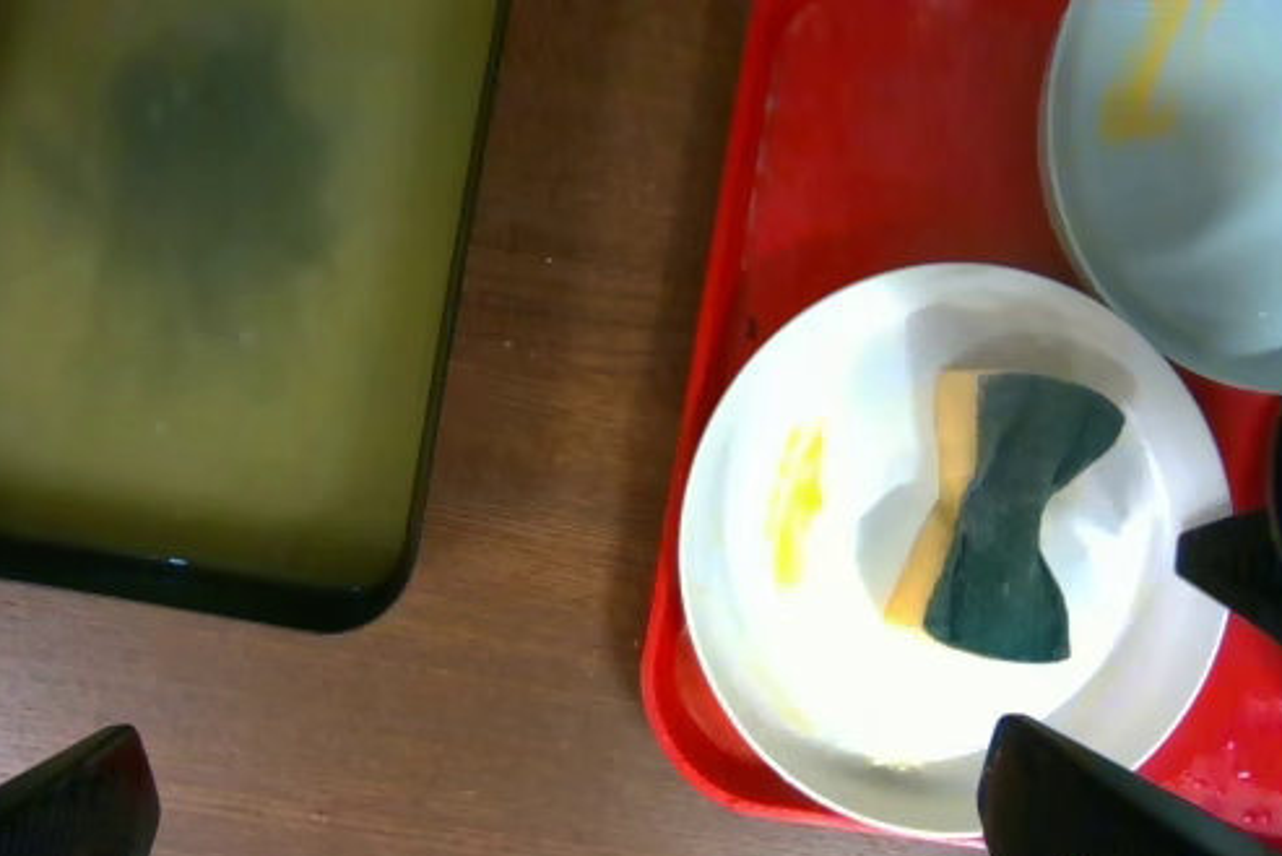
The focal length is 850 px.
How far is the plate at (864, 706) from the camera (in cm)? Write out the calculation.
True size ≈ 18.6 cm
Opposite edges: (699, 651), (1208, 434)
Size in pixels = sqrt((1208 - 699)^2 + (651 - 434)^2) = 553 px
Distance = focal length * true size / size in pixels = 850 * 18.6 / 553 = 28.6 cm
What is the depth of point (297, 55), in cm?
27.9
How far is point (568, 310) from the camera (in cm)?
28.8
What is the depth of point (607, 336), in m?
0.289
